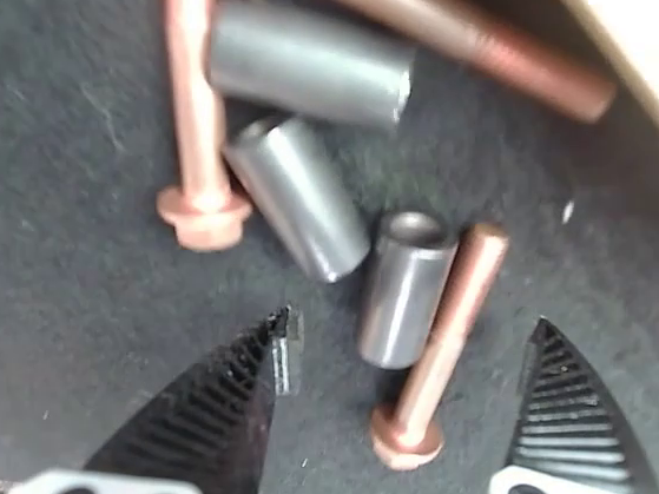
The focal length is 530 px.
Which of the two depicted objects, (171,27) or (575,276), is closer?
(171,27)

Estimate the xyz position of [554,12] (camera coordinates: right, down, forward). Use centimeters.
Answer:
(4.2, -4.4, 10.0)

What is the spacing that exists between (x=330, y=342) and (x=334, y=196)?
0.05m

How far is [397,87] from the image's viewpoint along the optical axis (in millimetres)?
98

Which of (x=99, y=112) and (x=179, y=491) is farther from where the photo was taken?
(x=99, y=112)

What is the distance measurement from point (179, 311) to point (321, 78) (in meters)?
0.08

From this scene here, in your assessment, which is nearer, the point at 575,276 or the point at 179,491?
the point at 179,491

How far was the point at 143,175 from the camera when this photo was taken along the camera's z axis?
0.13 metres

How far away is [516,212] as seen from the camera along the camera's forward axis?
0.416ft

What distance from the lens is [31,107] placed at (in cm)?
11.8

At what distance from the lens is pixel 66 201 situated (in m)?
0.13

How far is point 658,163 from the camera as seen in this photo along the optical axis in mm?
118

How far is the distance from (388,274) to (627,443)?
0.06 meters

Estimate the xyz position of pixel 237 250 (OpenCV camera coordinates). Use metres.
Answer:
(-0.023, 0.001, 0.136)

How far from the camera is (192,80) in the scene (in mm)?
104

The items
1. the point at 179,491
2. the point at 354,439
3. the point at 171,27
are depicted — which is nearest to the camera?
the point at 179,491

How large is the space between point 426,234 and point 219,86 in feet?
0.19

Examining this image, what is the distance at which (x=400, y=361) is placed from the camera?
0.14 meters

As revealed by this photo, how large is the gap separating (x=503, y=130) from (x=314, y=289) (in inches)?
2.39

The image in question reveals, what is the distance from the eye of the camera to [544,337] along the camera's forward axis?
0.385ft

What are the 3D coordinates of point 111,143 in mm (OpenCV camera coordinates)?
(-50, -24, 122)

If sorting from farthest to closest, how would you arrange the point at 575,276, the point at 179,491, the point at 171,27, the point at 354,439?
the point at 354,439 → the point at 575,276 → the point at 171,27 → the point at 179,491

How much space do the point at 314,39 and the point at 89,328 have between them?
0.349 ft
